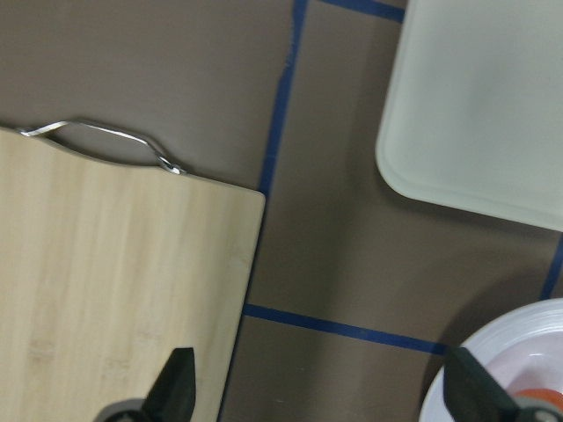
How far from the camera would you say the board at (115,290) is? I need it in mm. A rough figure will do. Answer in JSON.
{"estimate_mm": 320}
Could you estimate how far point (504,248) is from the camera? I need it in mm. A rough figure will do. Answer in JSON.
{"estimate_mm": 338}
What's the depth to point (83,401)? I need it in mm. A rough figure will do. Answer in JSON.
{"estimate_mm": 335}
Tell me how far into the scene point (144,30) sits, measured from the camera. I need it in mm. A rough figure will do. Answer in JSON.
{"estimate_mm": 300}
